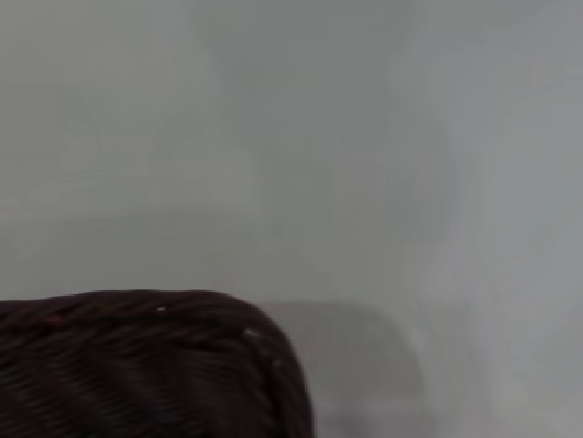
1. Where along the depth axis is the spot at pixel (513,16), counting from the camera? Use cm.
40.7 cm
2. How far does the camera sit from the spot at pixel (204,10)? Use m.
0.427 m
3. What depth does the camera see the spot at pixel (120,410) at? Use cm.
33.2 cm
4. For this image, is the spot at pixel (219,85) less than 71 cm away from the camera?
yes
